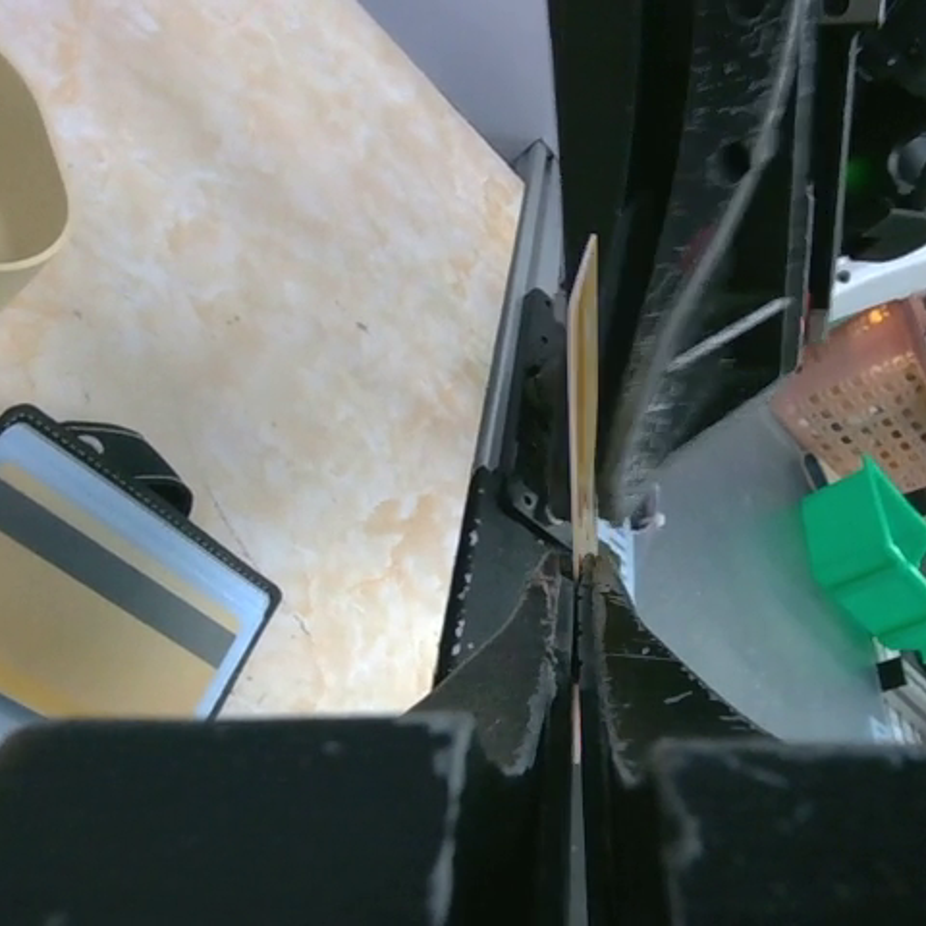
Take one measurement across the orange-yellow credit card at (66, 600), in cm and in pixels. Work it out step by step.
Real span ≈ 5.3 cm
Edges: (4, 694), (113, 530)
Apparent span = √((113 − 4)² + (694 − 530)²) = 197 px
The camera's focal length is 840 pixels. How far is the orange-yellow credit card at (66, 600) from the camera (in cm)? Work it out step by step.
Distance from the camera = focal length × real span / apparent span = 840 × 5.3 / 197 = 22.6 cm
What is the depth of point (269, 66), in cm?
45.4
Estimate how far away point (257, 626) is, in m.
0.28
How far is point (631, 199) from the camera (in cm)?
18.6
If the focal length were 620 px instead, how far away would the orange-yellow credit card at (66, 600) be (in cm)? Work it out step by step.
Distance from the camera = focal length × real span / apparent span = 620 × 5.3 / 197 = 16.7 cm
